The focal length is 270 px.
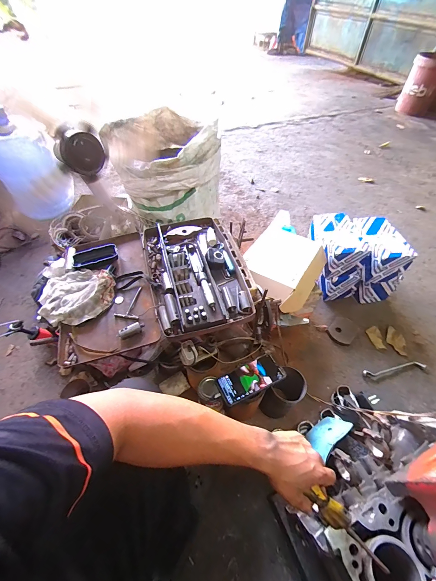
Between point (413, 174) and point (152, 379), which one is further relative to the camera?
point (413, 174)

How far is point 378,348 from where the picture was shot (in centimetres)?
93.2

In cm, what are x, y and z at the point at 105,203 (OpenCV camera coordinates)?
(-30.5, -23.5, 72.0)

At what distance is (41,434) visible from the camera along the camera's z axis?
0.735 ft

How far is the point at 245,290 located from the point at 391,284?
2.254 feet

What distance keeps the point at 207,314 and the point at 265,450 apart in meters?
0.267

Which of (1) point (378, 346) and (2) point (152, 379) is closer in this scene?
(2) point (152, 379)

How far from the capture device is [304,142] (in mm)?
1940

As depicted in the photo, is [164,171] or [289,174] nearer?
[164,171]

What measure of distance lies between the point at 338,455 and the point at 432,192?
1677 millimetres

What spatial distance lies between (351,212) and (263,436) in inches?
54.12

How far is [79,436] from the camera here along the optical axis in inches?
9.84

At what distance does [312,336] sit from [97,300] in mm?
730

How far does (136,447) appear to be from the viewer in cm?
31.1

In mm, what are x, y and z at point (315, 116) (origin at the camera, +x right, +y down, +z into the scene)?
(816, -1452, 2211)

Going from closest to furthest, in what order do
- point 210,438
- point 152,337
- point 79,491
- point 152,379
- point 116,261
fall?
point 79,491 < point 210,438 < point 152,337 < point 116,261 < point 152,379

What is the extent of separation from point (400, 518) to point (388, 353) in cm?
58.2

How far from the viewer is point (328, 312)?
3.391 ft

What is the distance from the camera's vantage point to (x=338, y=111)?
2.265m

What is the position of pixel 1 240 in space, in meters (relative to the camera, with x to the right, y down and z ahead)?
(-1.051, -0.245, 1.288)

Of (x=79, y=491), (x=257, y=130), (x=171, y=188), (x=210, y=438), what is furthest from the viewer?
(x=257, y=130)

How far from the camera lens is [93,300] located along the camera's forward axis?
0.601 meters

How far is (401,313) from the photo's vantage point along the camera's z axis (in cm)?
103.1
